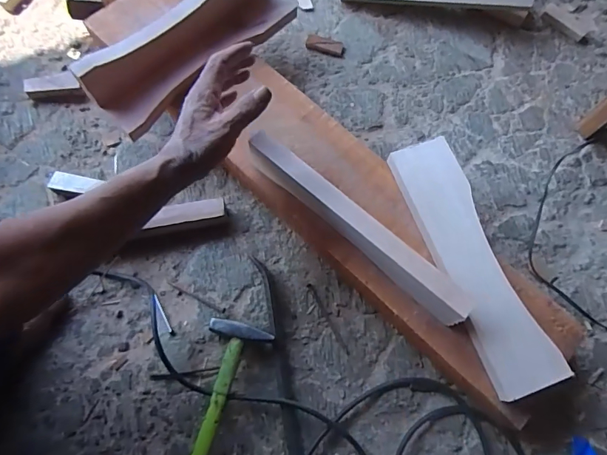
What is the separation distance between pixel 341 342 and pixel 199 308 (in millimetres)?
200

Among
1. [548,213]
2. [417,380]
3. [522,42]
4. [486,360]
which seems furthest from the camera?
[522,42]

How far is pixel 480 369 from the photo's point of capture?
0.504 m

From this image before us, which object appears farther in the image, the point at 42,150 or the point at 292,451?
the point at 42,150

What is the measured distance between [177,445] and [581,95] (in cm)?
82.0

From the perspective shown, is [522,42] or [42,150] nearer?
[42,150]

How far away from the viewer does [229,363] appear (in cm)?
54.0

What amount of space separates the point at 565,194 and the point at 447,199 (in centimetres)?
24.6

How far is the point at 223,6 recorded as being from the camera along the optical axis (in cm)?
60.9

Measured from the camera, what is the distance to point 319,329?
0.581 meters

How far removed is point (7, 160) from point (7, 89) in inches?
5.18

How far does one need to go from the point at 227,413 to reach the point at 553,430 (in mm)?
412

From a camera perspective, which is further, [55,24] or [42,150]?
[55,24]

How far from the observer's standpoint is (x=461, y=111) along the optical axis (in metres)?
0.698

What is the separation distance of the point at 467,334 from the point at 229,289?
1.034 ft

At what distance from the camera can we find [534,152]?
26.47 inches

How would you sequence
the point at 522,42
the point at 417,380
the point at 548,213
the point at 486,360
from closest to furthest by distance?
1. the point at 486,360
2. the point at 417,380
3. the point at 548,213
4. the point at 522,42

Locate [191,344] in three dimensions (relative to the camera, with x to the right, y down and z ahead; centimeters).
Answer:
(-14.8, 15.4, 57.7)

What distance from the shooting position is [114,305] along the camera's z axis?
599mm

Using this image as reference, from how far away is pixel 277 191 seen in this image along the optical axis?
584 mm

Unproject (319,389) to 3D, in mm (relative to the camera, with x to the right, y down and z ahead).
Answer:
(21, 207, 559)

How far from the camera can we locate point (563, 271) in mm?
615

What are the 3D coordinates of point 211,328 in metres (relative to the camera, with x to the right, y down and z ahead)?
(-0.119, 0.131, 0.567)
